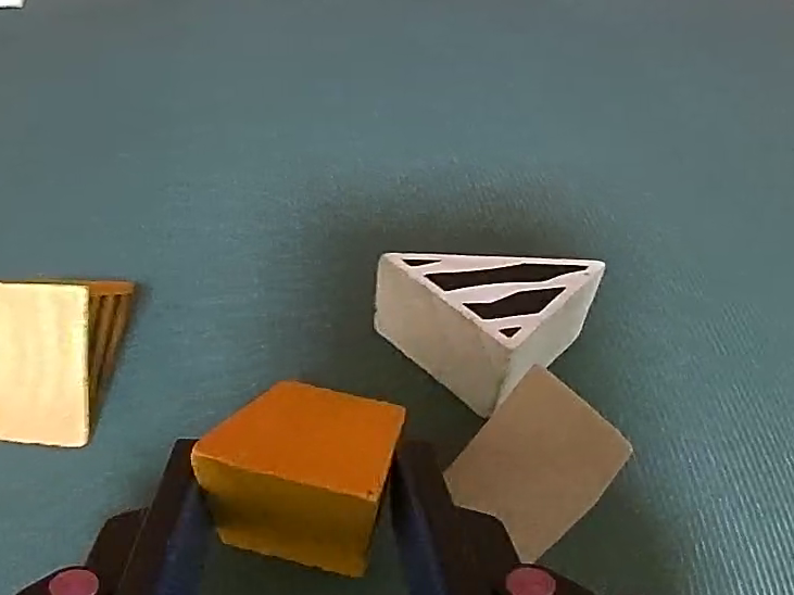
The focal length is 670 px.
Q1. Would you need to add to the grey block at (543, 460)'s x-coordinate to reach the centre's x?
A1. No.

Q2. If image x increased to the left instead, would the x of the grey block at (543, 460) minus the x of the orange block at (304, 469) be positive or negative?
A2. Negative.

